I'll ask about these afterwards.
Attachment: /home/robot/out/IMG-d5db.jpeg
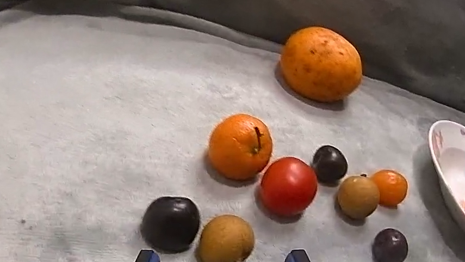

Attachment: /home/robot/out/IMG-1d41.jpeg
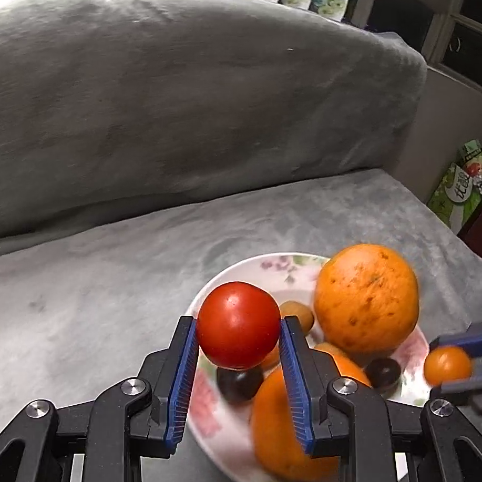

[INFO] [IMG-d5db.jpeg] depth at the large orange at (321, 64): 248 mm
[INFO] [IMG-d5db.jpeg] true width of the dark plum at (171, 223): 28 mm
